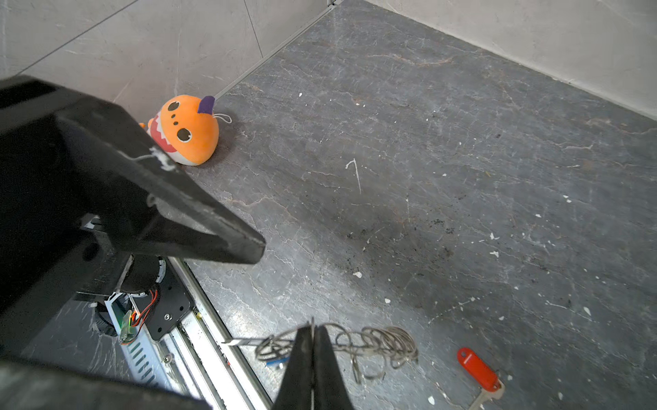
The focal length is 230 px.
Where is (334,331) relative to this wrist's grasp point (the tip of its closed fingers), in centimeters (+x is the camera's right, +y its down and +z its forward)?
(2.9, 11.6, 22.9)

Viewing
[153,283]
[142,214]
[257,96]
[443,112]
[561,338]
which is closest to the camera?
[142,214]

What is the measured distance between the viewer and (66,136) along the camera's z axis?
0.262ft

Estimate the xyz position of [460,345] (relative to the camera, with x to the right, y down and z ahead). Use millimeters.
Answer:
(189, 171, 297)

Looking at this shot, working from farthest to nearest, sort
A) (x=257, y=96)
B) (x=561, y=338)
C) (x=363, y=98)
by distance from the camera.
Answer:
(x=257, y=96), (x=363, y=98), (x=561, y=338)

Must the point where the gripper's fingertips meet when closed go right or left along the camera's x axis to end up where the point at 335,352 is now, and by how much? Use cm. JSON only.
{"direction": "right", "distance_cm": 3.1}

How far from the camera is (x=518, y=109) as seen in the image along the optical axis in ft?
1.379

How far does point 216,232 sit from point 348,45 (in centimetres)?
60.9

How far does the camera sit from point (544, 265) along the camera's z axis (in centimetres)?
31.9

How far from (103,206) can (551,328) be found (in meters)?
0.459

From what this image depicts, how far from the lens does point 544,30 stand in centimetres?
42.6

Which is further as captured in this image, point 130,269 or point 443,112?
point 443,112

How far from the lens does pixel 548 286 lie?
309mm

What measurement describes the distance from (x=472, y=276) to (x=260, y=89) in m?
0.539

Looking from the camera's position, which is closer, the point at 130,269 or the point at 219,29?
the point at 130,269

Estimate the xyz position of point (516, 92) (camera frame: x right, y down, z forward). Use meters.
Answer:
(0.384, -0.200, 0.435)

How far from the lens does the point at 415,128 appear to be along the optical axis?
435mm

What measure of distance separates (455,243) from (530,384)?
16.8cm

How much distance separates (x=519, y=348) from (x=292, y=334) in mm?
291

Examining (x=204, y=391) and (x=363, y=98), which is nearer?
(x=204, y=391)

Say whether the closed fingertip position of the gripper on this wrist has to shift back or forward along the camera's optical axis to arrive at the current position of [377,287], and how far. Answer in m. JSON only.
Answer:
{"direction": "forward", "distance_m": 0.243}

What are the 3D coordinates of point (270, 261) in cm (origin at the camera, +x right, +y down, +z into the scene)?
(-7.1, 8.6, 37.5)

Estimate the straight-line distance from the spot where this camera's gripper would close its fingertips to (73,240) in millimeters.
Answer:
108

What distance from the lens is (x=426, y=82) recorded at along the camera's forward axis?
1.561 ft

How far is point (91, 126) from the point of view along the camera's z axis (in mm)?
80

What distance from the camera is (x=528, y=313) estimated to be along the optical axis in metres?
0.301

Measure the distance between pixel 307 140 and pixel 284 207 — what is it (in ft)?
0.460
